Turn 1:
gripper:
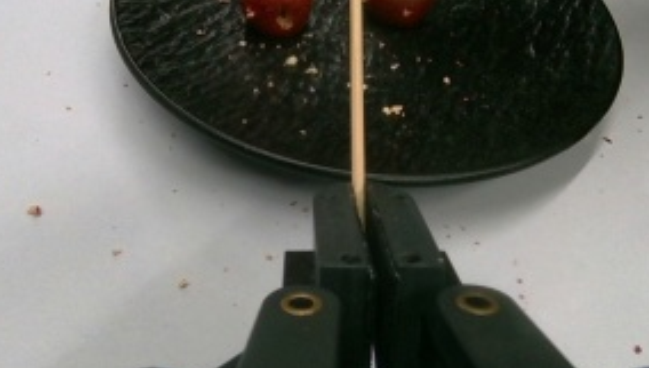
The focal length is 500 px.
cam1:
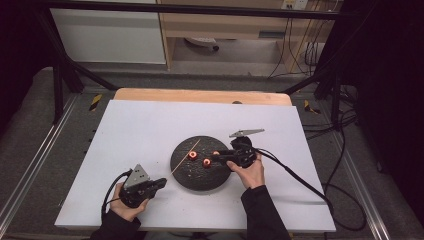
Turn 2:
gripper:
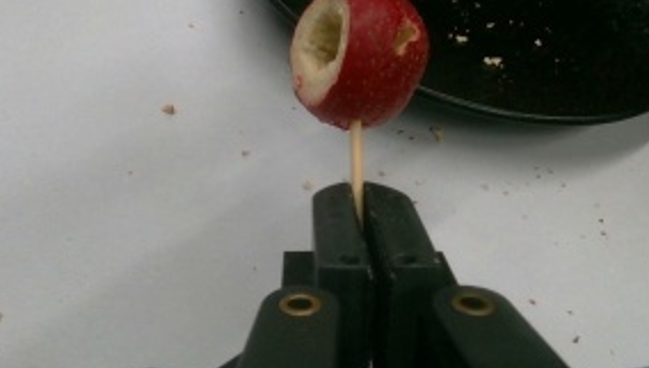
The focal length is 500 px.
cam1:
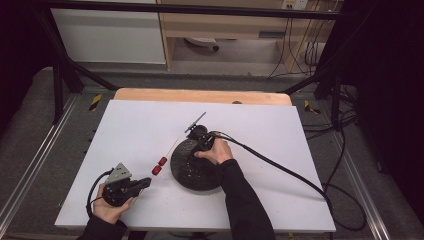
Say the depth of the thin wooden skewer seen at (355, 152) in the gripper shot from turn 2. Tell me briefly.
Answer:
Somewhere near 10.0 cm.
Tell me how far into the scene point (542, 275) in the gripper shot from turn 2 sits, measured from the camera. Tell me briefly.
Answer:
Estimated at 15.8 cm.
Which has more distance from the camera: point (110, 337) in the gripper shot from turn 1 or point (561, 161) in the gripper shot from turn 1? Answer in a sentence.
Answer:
My answer is point (561, 161) in the gripper shot from turn 1.
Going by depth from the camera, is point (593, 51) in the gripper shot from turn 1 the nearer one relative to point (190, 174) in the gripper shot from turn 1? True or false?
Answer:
False
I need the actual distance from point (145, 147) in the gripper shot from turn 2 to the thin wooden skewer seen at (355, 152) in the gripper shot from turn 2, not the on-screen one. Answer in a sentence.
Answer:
I get 9.0 cm.
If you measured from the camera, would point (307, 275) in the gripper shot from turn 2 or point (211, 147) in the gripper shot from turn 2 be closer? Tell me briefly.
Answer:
Closer: point (307, 275) in the gripper shot from turn 2
